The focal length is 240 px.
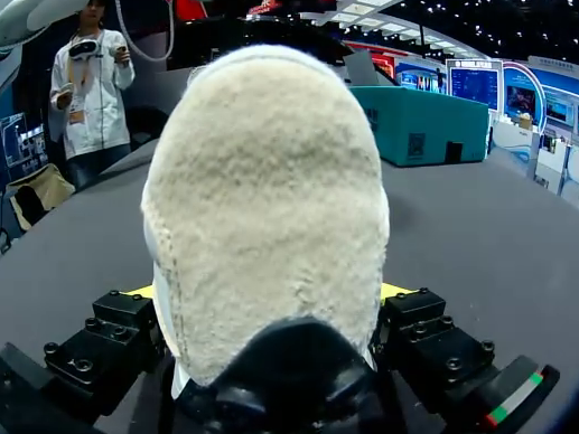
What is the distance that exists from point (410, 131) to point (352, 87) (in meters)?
0.212

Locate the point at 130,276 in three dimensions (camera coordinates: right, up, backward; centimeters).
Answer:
(-12.5, -5.1, -15.5)

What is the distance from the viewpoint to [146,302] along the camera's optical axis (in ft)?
0.239

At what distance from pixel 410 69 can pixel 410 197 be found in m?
6.728

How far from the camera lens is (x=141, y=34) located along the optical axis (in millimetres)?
1731

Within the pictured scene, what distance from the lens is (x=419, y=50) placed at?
483.2 cm

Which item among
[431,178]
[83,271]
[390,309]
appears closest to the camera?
[390,309]

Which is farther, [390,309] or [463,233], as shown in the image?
[463,233]

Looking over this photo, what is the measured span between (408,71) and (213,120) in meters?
6.912

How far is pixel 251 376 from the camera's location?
0.160ft

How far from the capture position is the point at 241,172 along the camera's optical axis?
0.174ft

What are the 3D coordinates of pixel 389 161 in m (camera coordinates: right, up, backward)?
(0.189, 0.100, -0.411)

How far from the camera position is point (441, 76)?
4.863 meters

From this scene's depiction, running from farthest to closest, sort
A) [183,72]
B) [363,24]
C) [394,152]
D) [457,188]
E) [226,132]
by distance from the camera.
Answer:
[363,24] → [183,72] → [394,152] → [457,188] → [226,132]

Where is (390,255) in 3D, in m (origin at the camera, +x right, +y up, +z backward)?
(0.082, -0.032, -0.180)

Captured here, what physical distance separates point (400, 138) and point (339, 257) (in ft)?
1.258

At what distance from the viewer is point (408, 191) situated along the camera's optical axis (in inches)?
11.38

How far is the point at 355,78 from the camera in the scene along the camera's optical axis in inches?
31.59

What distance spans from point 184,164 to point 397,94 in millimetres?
404

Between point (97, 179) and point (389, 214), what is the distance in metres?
0.535

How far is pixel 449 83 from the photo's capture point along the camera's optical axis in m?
4.804

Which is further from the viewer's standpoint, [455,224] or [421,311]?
[455,224]

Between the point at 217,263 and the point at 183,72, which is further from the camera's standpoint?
the point at 183,72
